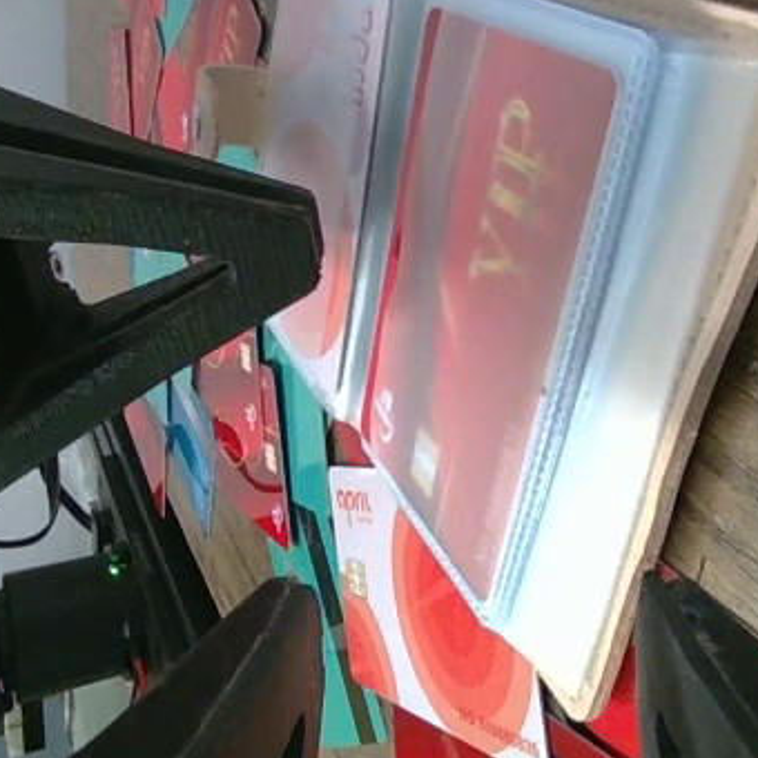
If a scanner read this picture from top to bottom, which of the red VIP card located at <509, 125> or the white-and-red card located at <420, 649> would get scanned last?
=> The white-and-red card.
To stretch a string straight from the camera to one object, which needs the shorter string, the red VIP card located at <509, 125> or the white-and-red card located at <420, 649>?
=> The red VIP card.
